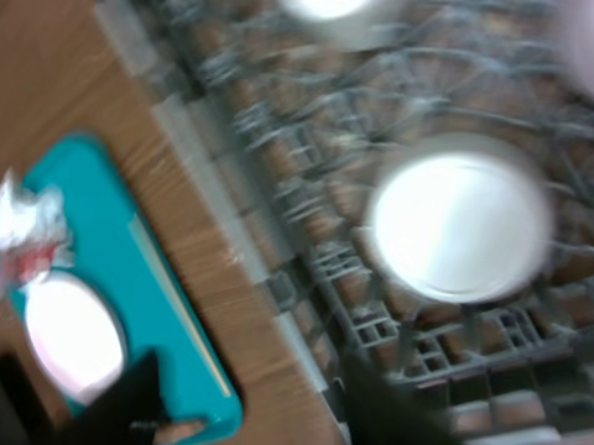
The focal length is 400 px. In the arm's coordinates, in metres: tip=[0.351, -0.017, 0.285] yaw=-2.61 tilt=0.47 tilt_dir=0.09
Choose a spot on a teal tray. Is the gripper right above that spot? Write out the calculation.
Teal tray: pixel (123, 267)
Spot straight below the gripper: (374, 210)
Offset right in the picture ≈ -0.312 m
Offset up in the picture ≈ -0.120 m
Picture right, in the arm's axes = (cos(yaw), sin(yaw)) = (cos(-2.61), sin(-2.61)) = (-0.862, -0.507)
Picture up, in the arm's axes = (-sin(yaw), cos(yaw)) = (0.507, -0.862)
Move = offset right × picture right + offset up × picture up = -0.312 × (-0.862, -0.507) + (-0.120) × (0.507, -0.862) = (0.208, 0.262) m
Target = tip + move = (0.351, -0.017) + (0.208, 0.262) = (0.559, 0.245) m
Distance to move = √(0.208² + 0.262²) = 0.335 m
Lined up (within 0.02 m)? 0.335 ≥ 0.02, so no
